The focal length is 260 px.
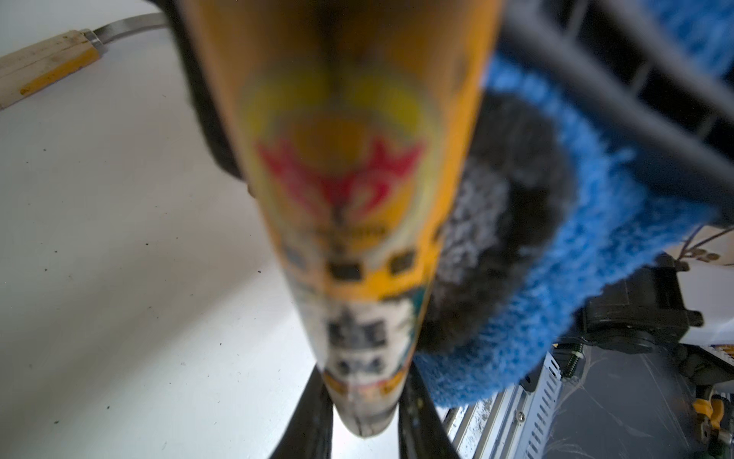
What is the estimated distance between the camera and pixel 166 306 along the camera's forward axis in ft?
0.661

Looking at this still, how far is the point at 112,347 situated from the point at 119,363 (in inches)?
0.46

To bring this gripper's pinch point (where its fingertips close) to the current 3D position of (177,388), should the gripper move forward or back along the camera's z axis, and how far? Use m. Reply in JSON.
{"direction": "forward", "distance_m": 0.096}

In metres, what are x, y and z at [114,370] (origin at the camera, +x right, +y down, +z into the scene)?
(-0.177, 0.093, 0.180)

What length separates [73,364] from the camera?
0.173 meters

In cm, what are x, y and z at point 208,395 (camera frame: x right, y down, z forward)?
(-12.1, 12.0, 19.8)

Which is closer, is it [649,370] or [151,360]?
[151,360]

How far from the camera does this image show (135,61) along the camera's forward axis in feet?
0.790

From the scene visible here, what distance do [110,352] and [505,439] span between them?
386mm

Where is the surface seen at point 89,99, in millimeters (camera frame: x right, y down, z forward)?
(-235, -102, 217)

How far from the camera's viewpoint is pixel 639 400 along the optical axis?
41.0 cm

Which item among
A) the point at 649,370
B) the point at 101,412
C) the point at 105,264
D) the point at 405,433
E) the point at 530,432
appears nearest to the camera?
the point at 405,433

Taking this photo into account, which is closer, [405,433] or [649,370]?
[405,433]

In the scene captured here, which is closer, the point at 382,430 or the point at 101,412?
the point at 382,430

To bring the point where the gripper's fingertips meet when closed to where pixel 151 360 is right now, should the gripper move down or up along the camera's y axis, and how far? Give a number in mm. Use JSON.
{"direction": "down", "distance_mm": 41}

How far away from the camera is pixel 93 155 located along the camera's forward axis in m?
0.209

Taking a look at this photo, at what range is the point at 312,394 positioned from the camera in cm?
6.6

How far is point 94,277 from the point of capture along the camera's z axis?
189mm

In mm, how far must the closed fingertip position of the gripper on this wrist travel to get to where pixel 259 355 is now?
161

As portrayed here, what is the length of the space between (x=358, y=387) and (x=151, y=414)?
0.211 metres

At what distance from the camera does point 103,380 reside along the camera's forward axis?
177 millimetres

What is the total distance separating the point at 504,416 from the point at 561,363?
132 mm

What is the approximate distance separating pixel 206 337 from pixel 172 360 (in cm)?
2.5

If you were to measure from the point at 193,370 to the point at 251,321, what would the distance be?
0.050 meters

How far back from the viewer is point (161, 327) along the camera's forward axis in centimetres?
19.7

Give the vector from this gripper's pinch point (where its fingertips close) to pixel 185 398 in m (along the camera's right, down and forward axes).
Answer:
(-0.135, 0.068, 0.096)

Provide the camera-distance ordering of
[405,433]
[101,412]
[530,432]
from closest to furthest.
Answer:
[405,433] < [101,412] < [530,432]
